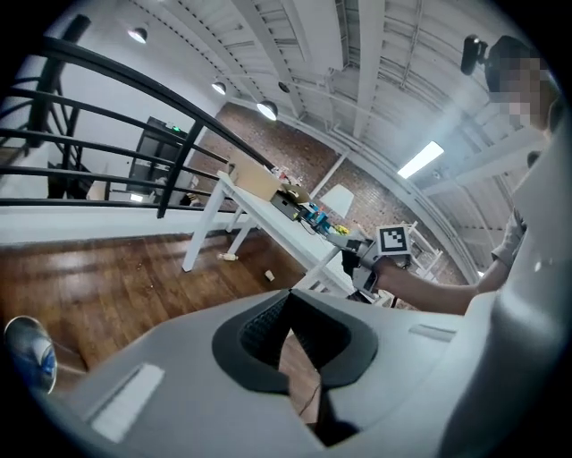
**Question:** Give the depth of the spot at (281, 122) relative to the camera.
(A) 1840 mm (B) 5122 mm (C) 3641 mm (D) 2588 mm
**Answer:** C

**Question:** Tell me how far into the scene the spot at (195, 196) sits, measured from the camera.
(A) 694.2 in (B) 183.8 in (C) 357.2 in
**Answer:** B

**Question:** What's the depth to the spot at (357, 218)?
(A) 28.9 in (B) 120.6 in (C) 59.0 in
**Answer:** B

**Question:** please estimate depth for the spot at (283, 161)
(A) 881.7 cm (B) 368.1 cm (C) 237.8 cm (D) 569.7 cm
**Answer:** B

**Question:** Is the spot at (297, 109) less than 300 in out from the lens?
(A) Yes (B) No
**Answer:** A

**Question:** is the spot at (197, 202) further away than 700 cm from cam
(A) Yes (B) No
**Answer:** B

